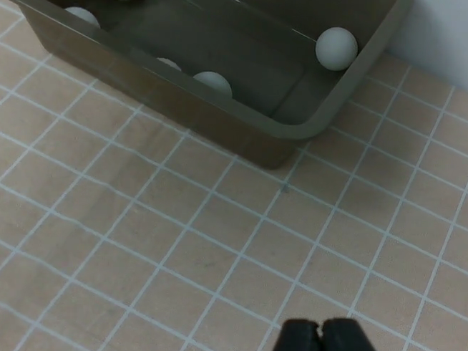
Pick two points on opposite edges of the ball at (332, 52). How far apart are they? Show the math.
Physical size ≈ 3.9 cm
Endpoints: (321, 64), (351, 33)
Size in pixels = √((351 − 321)² + (64 − 33)²) = 43 px
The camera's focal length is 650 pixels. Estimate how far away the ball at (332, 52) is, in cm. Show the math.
Depth = focal length × physical size / size in pixels = 650 × 3.9 / 43 = 59.0 cm
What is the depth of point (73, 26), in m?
0.48
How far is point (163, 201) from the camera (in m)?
0.52
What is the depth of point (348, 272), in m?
0.51
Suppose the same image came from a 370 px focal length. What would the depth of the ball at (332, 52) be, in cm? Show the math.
Depth = focal length × physical size / size in pixels = 370 × 3.9 / 43 = 33.6 cm
